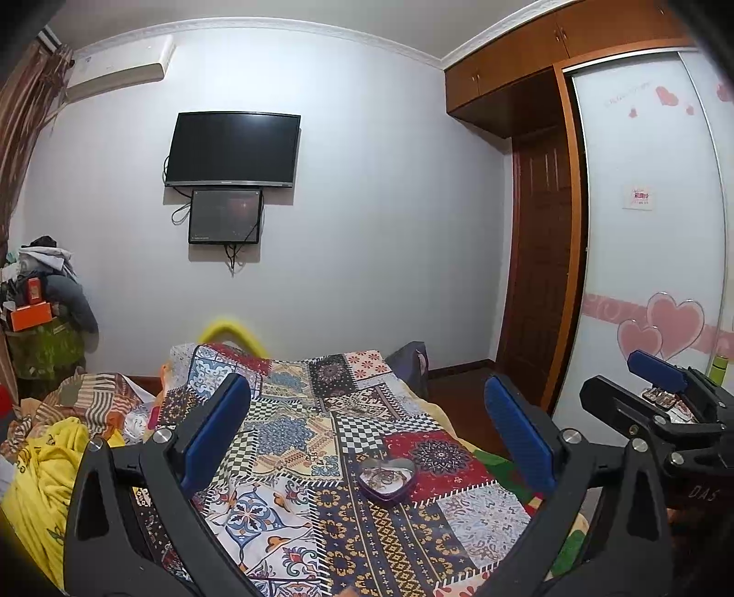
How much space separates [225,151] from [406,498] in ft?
5.258

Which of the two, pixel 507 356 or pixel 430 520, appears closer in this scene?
pixel 430 520

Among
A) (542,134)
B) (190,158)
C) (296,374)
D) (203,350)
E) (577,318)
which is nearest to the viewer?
(203,350)

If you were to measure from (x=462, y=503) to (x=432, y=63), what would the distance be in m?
2.511

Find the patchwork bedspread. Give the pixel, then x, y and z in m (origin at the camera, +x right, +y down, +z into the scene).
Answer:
(294, 441), at (-0.142, 0.278, 0.477)

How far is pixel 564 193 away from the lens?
146.1 centimetres

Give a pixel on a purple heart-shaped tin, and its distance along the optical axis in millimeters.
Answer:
(386, 479), 394 millimeters

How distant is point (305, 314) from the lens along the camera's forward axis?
1.620m

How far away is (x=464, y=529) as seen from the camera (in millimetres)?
279

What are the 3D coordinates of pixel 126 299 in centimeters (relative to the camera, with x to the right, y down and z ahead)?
(-138.3, 2.0, 117.4)

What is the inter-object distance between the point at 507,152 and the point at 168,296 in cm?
269.7

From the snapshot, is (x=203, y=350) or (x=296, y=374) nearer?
(x=203, y=350)

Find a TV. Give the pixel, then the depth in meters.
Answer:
(232, 149), 1.224 meters

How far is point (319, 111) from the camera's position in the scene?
1421 millimetres

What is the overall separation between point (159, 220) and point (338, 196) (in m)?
1.054

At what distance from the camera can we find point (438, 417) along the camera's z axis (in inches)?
28.87

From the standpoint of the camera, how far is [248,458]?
42.7 centimetres

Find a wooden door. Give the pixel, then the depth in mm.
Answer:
(542, 294), 1719 mm

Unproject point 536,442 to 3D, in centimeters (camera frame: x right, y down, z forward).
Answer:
(5.4, 4.7, 7.0)

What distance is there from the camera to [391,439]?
1.734ft

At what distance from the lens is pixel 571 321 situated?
3.318ft
